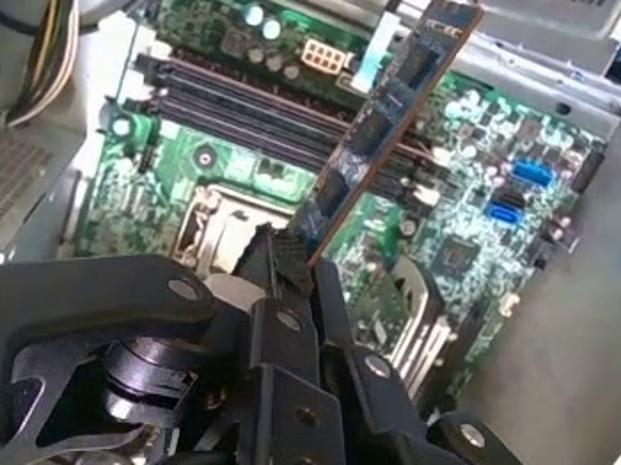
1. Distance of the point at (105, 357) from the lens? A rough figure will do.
Somewhere near 10 cm.
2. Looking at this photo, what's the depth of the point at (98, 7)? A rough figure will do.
It's roughly 34 cm from the lens.
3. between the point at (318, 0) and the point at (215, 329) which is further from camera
The point at (318, 0) sits farther back.
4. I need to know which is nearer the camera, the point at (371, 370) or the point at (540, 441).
It's the point at (371, 370).
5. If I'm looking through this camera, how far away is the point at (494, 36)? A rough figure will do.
I'd say 33 cm.
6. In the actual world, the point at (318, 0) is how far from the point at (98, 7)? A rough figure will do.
Somewhere around 10 cm.
